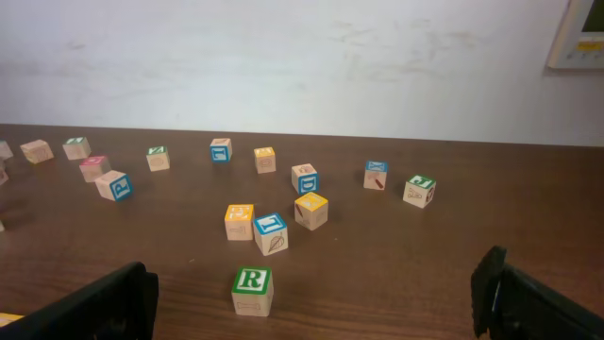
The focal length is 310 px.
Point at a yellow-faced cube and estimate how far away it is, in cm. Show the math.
Location: (240, 212)
Endpoints: (239, 205), (239, 240)
Apparent size = 240 − 205 = 35 px
Real size ≈ 4.1 cm
Distance = focal length × real size / apparent size = 310 × 4.1 / 35 = 36.3 cm
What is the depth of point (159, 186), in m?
0.468
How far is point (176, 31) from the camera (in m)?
0.567
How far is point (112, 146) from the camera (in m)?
0.595
